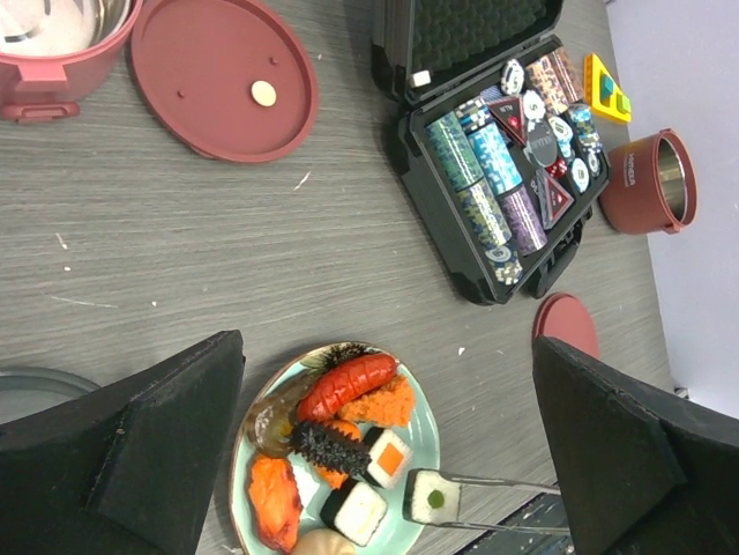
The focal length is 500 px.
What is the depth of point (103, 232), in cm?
32.8
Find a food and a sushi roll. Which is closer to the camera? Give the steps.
Food: pixel (274, 494), depth ≈ 34.8 cm
Sushi roll: pixel (356, 508), depth ≈ 38.8 cm
Comparison: 34.8 < 38.8
Answer: food
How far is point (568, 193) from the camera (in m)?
0.615
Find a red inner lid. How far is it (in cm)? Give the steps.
Position in the image: (213, 45)
Opposite edges: (137, 81), (315, 81)
Span in pixels = 315 − 137 = 178 px
Actual span ≈ 14.2 cm
Distance = focal length × actual span / span in pixels = 500 × 14.2 / 178 = 39.9 cm
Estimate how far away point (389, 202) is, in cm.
49.2
